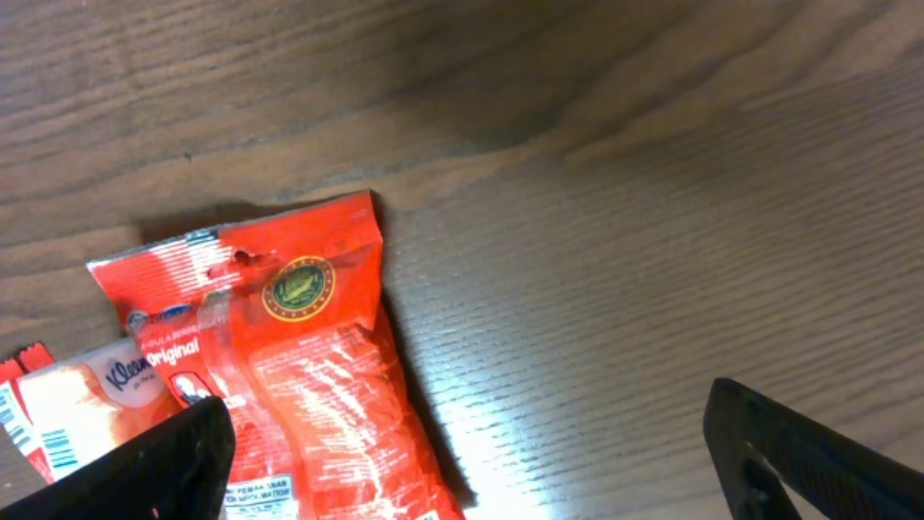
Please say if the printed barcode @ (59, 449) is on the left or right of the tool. Left.
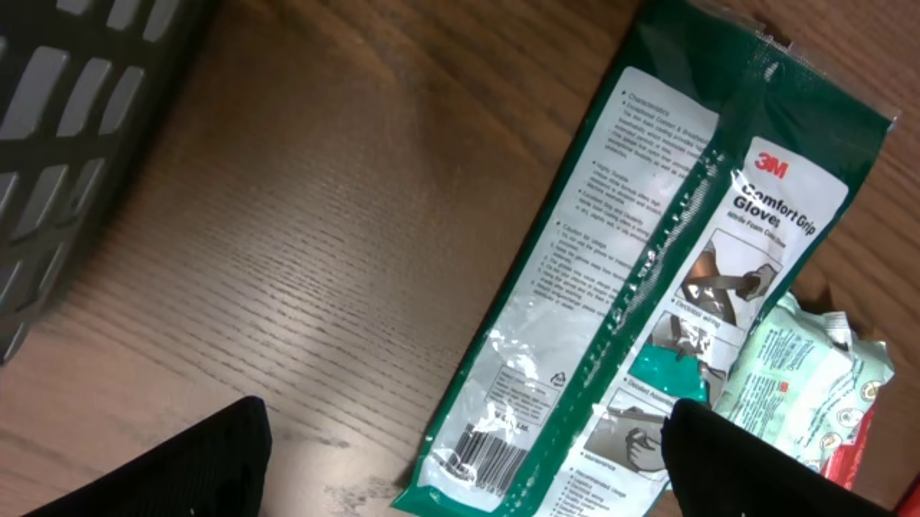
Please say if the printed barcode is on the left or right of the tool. Right.
